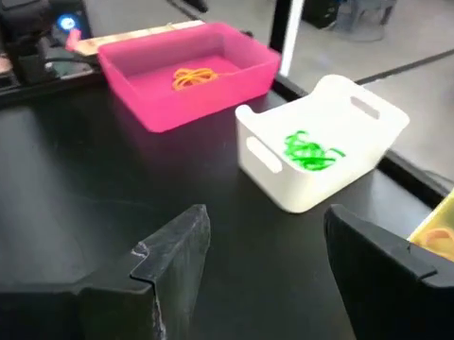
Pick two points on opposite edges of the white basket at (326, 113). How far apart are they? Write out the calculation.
Real size ≈ 21.0 cm
Opposite edges: (247, 174), (374, 94)
Size in pixels = √((374 - 247)² + (174 - 94)²) = 150 px
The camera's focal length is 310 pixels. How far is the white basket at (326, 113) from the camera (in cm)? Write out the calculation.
Distance from the camera = focal length · real size / size in pixels = 310 · 21.0 / 150 = 43.4 cm
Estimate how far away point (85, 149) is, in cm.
42.1
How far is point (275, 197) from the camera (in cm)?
37.6
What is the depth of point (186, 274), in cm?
7.7
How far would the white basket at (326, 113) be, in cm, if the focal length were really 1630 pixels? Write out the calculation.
Distance from the camera = focal length · real size / size in pixels = 1630 · 21.0 / 150 = 228.2 cm
